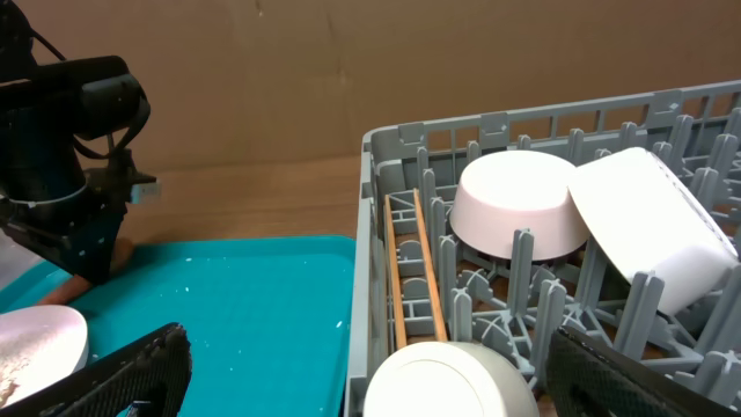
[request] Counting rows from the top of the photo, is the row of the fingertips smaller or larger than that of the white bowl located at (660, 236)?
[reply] larger
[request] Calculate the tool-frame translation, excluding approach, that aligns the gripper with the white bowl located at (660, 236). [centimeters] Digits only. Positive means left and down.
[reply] (-16.8, 3.3)
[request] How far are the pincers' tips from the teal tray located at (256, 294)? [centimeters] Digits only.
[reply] 29.9
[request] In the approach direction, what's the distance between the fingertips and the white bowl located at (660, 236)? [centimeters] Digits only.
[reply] 11.7
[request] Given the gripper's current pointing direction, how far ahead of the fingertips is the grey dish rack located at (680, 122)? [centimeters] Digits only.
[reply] 31.5
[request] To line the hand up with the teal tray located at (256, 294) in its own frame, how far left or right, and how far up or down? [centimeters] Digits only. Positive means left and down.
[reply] (11.0, 16.0)
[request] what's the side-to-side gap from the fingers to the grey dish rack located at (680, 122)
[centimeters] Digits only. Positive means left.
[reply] -32.0
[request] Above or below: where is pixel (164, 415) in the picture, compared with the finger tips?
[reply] below
